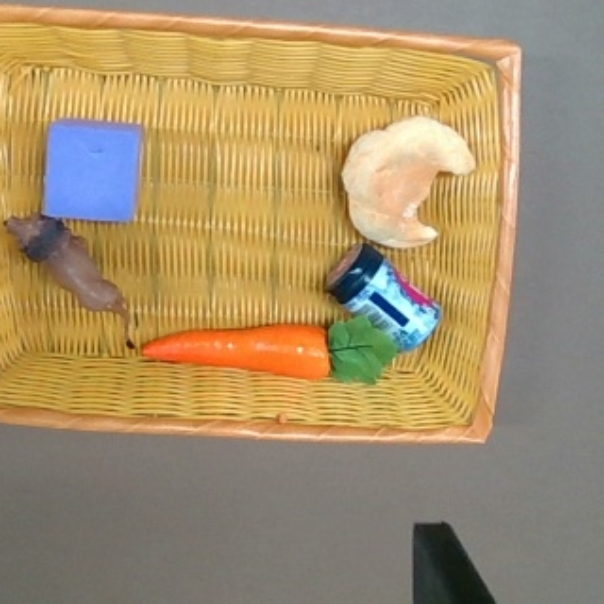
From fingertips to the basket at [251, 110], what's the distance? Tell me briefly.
Distance from the fingertips to the basket: 41.4 centimeters.
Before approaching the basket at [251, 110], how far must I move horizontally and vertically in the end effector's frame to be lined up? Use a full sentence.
The gripper should go 1.6 centimeters to the right and 13.2 centimeters up.
